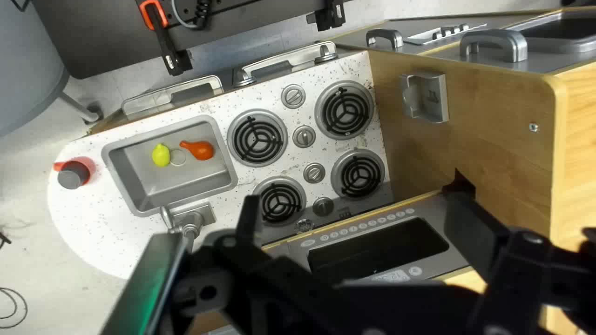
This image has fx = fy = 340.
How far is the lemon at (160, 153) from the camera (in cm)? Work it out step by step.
Actual span ≈ 5.2 cm
Opposite edges: (160, 144), (161, 166)
Span in pixels = √((161 - 160)² + (166 - 144)²) = 22 px
Depth = focal length × actual span / span in pixels = 340 × 5.2 / 22 = 80.4 cm
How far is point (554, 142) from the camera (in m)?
0.330
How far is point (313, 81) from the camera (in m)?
0.745
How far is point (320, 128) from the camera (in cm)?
78.6
